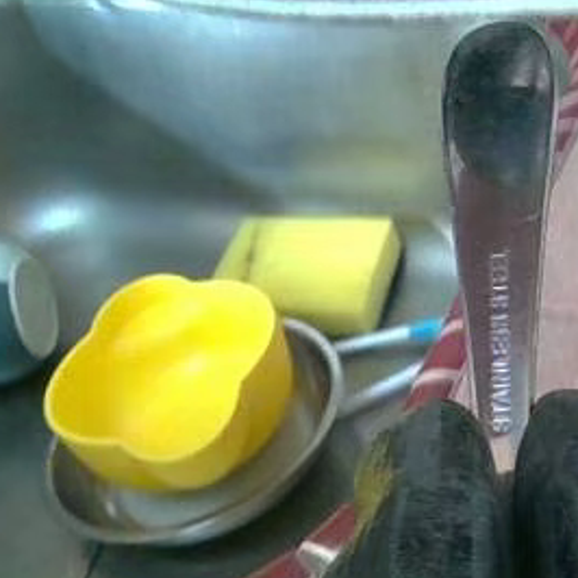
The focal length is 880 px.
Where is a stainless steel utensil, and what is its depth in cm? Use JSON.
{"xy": [487, 227], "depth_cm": 11.0}
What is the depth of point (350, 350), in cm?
44.1
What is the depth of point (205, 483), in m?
0.356
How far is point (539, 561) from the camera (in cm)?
7.3
